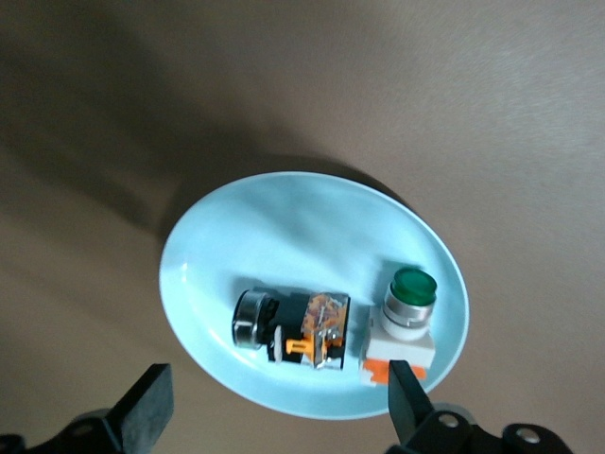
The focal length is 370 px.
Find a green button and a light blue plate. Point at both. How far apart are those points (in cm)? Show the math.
Green button: at (412, 286), depth ≈ 19.5 cm
Light blue plate: at (285, 231), depth ≈ 20.9 cm
Offset across the image ≈ 7.5 cm
Depth offset = 20.9 - 19.5 = 1.4 cm
Distance = √(offset across the image² + depth offset²) = √(7.5² + 1.4²) = 7.6 cm
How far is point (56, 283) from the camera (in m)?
0.268
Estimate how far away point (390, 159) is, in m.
0.181
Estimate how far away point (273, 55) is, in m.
0.168
